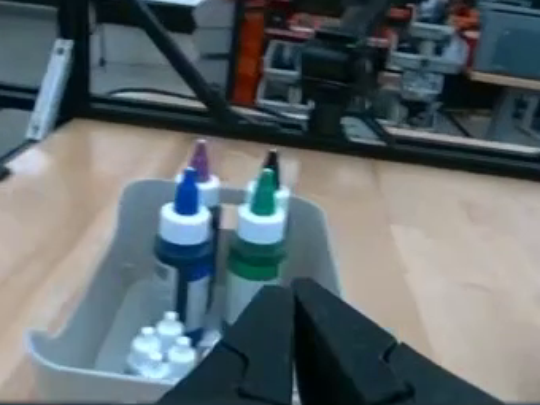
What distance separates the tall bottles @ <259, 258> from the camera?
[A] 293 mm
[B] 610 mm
A
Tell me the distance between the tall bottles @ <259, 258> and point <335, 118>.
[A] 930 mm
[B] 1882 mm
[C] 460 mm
C
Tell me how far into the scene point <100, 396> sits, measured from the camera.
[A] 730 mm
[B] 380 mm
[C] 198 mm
C
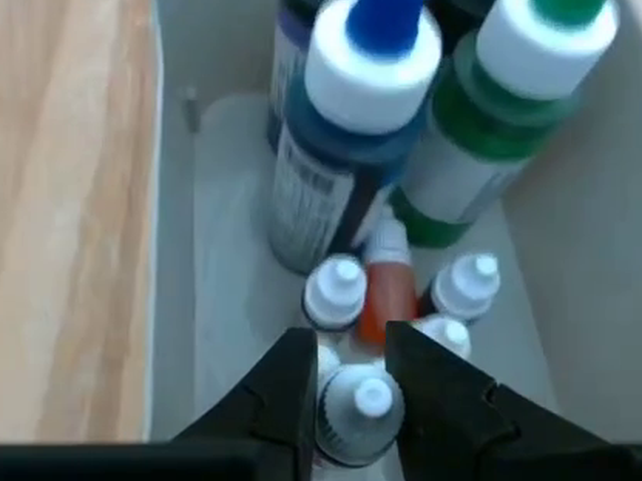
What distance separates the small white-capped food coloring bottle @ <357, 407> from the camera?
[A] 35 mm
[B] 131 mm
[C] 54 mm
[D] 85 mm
D
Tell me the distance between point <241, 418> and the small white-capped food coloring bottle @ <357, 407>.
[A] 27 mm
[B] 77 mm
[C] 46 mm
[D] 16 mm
A
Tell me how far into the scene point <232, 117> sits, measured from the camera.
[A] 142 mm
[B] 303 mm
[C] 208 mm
C
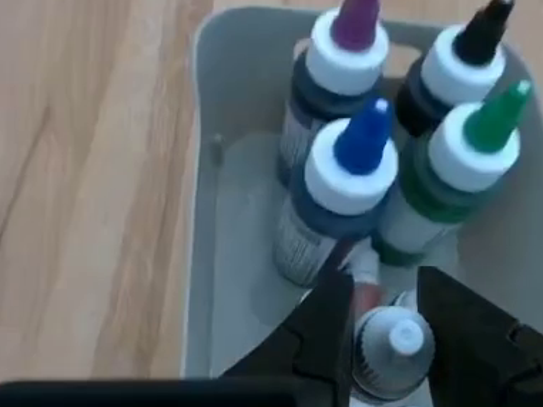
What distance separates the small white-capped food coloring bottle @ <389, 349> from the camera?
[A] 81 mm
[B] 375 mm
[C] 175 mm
A
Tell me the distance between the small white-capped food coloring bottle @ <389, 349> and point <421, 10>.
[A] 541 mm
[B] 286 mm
B
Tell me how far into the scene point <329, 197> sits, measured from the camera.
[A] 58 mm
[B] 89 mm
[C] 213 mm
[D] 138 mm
D
